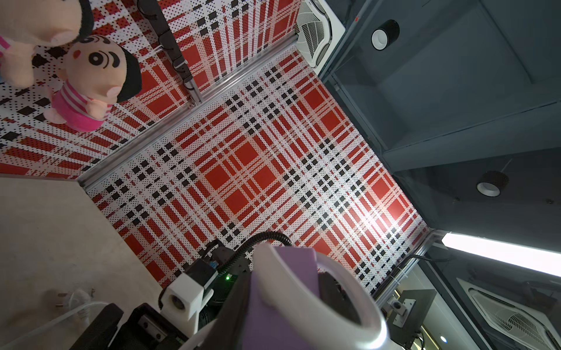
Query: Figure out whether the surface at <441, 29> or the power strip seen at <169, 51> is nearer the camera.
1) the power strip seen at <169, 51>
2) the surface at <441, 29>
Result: 1
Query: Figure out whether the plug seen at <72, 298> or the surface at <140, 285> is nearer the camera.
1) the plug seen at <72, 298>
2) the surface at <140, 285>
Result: 1
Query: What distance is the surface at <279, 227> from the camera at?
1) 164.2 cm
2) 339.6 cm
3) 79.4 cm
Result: 3
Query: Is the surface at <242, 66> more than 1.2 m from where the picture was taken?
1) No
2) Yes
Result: 1
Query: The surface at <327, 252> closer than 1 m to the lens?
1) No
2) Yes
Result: 2
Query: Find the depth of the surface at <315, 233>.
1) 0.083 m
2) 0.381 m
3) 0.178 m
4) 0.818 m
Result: 4
